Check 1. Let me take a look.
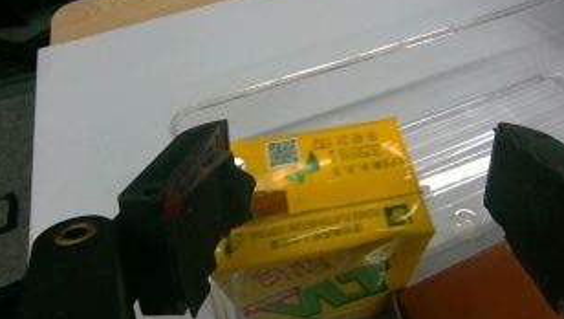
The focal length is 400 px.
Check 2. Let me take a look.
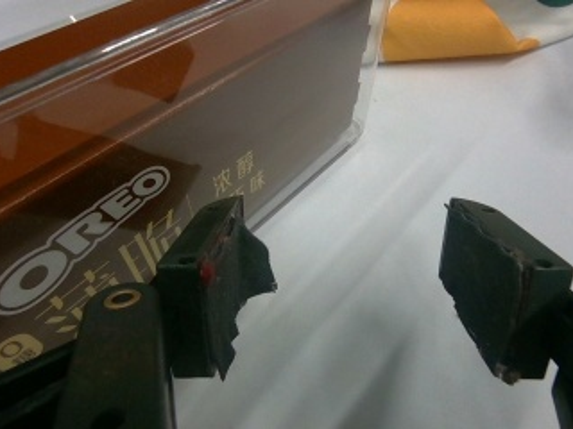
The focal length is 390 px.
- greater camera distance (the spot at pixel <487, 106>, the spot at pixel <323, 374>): The spot at pixel <487, 106>.
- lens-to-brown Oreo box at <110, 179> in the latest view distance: 0.080 m.
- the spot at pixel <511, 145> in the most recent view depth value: 0.169 m.
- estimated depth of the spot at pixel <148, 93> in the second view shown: 0.078 m.
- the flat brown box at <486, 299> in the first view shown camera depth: 0.141 m.
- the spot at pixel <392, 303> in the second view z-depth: 0.122 m.
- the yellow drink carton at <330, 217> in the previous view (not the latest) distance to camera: 0.110 m.
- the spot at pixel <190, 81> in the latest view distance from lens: 0.084 m.
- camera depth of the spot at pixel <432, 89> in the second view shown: 0.192 m.
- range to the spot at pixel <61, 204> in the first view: 0.259 m.
